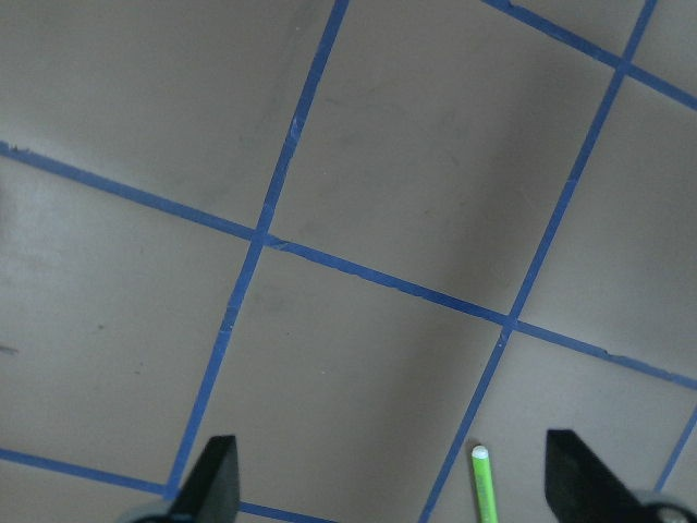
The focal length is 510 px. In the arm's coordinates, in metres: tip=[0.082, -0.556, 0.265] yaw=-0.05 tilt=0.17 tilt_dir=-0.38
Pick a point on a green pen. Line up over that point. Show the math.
Green pen: pixel (480, 454)
Where the gripper would land: (314, 279)
Offset right in the picture ≈ 0.149 m
Offset up in the picture ≈ -0.175 m
Picture right, in the arm's axes = (cos(yaw), sin(yaw)) = (cos(-0.05), sin(-0.05)) = (0.999, -0.050)
Picture up, in the arm's axes = (-sin(yaw), cos(yaw)) = (0.050, 0.999)
Move = offset right × picture right + offset up × picture up = 0.149 × (0.999, -0.050) + (-0.175) × (0.050, 0.999) = (0.140, -0.182) m
Target = tip + move = (0.082, -0.556) + (0.140, -0.182) = (0.222, -0.738) m
Length of the move = √(0.140² + (-0.182)²) = 0.230 m
Lined up before the move (within 0.02 m)? 0.230 ≥ 0.02, so no
